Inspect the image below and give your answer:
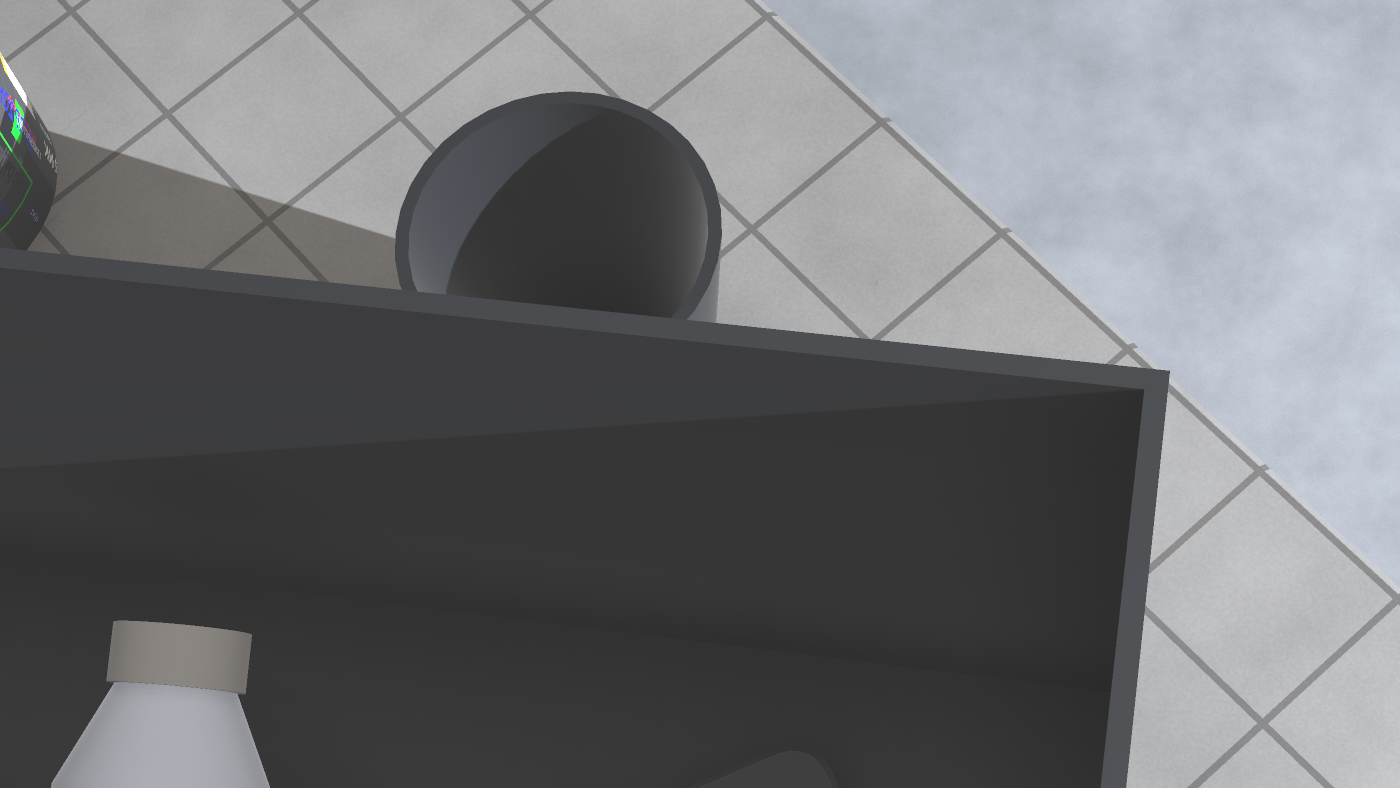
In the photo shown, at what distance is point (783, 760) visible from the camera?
635 mm

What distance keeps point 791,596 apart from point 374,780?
0.11m

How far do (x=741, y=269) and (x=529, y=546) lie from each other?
0.12 m

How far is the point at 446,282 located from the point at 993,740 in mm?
162

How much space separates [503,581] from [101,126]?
185 millimetres

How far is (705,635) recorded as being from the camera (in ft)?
2.14

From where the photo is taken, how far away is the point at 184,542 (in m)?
0.65

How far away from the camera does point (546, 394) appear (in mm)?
537

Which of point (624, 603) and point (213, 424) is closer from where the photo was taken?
point (213, 424)

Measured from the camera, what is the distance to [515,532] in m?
0.61

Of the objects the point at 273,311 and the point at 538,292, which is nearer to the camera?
the point at 273,311

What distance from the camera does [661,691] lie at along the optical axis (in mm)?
654

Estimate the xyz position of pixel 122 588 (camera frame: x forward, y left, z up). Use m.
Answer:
(0.678, 0.139, -0.047)

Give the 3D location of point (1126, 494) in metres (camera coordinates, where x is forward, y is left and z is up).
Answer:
(0.536, -0.081, -0.019)

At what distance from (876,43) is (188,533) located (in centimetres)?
117.2

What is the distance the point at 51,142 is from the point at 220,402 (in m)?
0.18

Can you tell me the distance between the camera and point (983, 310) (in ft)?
2.26

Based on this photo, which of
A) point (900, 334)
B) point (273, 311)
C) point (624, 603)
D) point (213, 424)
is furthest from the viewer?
point (900, 334)

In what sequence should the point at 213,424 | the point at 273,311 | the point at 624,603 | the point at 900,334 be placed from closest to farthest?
the point at 273,311 < the point at 213,424 < the point at 624,603 < the point at 900,334

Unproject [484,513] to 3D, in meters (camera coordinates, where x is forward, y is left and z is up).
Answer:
(0.603, 0.046, -0.026)

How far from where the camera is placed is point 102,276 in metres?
0.52

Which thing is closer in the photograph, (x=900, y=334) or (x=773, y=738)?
(x=773, y=738)

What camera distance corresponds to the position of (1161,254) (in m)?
1.69
